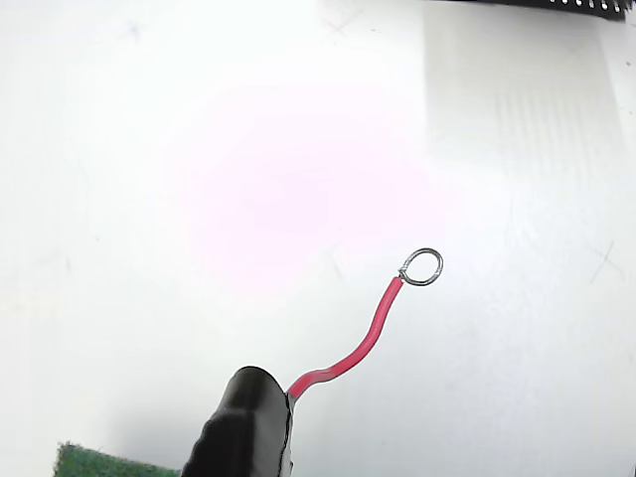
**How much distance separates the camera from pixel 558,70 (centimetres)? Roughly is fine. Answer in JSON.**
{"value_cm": 28}

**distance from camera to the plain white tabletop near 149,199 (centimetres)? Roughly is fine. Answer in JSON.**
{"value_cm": 27}

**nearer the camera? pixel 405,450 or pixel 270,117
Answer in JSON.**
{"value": "pixel 405,450"}

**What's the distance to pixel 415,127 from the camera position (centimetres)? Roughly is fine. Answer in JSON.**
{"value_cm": 28}

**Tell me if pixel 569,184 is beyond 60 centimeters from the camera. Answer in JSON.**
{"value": false}

